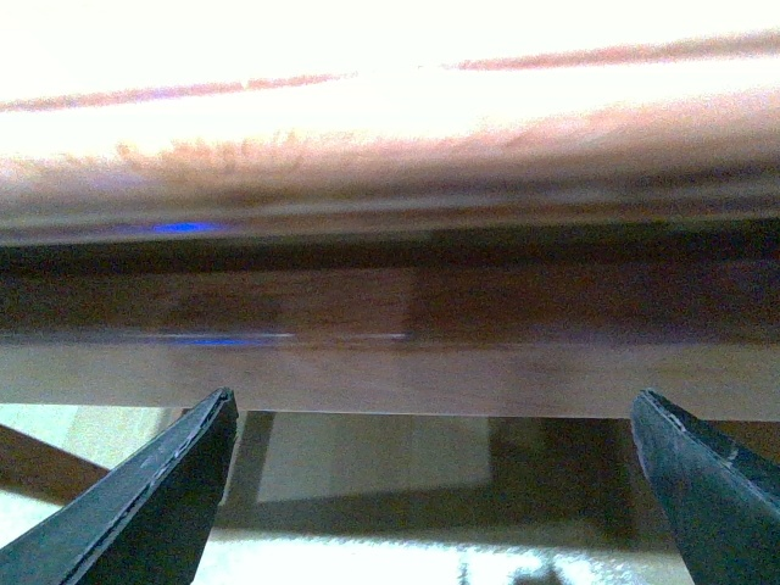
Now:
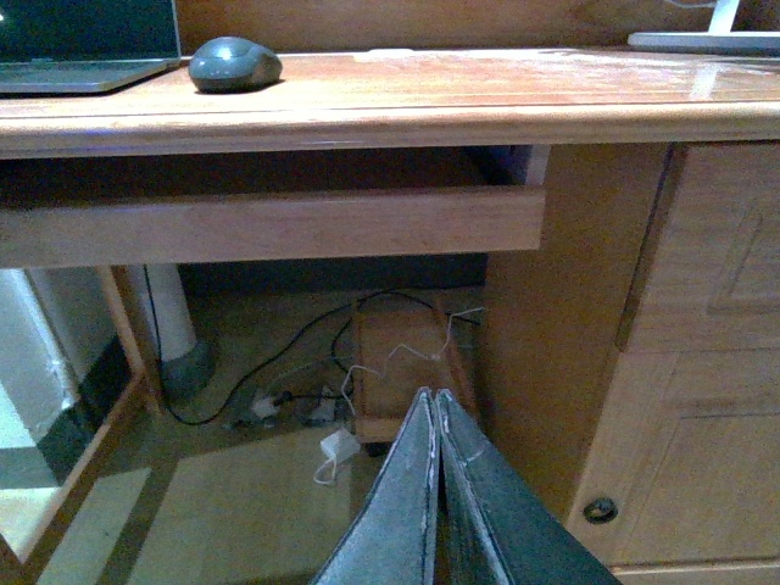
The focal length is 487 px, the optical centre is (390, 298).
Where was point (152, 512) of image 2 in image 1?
[269, 430]
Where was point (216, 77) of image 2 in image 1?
out of view
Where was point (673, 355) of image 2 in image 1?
out of view
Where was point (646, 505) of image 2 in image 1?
out of view
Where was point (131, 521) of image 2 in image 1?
[248, 438]
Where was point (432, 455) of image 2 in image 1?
on the gripper
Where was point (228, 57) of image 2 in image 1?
out of view
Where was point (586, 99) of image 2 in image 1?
out of view
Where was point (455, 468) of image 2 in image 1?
on the gripper
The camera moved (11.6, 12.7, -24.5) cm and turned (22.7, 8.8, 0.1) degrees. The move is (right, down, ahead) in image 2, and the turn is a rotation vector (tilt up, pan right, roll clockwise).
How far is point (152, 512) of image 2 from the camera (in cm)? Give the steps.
Match in image 1: (269, 430)
Lens distortion: small
Without the rotation = (269, 430) rotated by (-22.7, -8.8, -0.1) degrees = (146, 695)
Shift in y = 695 - 512 = 183 px
Pixels from centre = 695 - 298 = 397 px
Depth = (focal length * move down - pixels from centre * move ahead) / shift = (487 * 12.7 - 397 * (-24.5)) / 183 = (6184.9 - (-9726.5)) / 183 = 15911.4 / 183 = 86.9 cm
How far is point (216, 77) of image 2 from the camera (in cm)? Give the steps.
Match in image 1: out of view, so can't triangulate
Estimated depth: about 38.8 cm
